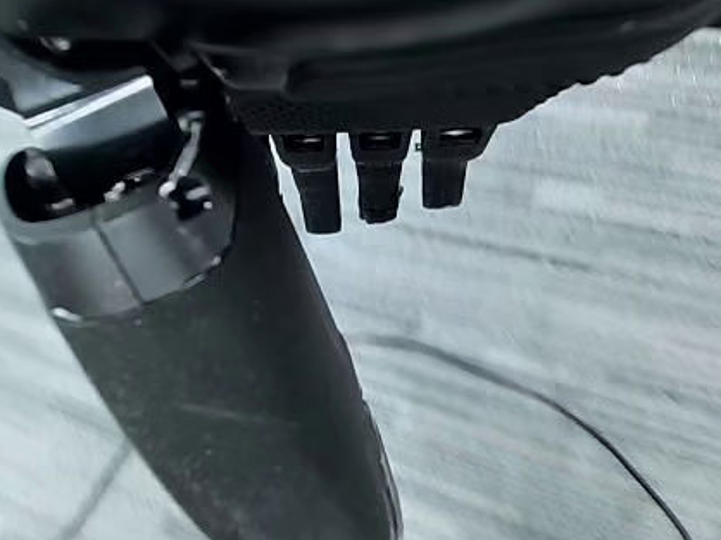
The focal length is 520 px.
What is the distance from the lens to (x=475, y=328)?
70.6cm

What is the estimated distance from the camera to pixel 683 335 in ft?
2.177

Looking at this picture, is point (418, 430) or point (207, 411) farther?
point (418, 430)

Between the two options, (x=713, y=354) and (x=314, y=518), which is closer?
(x=314, y=518)

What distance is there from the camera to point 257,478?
7.6 centimetres

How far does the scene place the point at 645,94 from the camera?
701mm

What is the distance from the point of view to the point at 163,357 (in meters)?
0.062

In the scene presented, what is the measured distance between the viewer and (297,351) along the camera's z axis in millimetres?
71

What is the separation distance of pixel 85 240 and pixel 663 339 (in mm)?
733

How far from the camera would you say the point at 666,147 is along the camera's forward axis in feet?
2.259

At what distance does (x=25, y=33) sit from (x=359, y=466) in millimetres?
74

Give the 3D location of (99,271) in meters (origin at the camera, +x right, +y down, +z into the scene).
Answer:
(-0.028, 0.000, 0.055)

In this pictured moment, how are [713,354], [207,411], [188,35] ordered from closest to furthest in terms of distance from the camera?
[188,35]
[207,411]
[713,354]

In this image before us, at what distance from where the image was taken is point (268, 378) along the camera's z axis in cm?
6.9

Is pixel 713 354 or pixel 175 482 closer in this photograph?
pixel 175 482

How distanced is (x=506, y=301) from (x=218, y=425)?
2.188ft

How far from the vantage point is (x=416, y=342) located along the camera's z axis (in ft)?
2.355

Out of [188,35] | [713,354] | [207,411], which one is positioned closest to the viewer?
[188,35]

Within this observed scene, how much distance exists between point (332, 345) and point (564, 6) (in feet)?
0.174

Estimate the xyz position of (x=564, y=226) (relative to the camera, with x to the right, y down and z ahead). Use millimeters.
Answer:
(261, -56, 700)

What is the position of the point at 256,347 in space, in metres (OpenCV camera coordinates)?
(-0.013, 0.010, 0.066)

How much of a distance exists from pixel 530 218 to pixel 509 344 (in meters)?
0.168

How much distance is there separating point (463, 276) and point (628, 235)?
0.206m
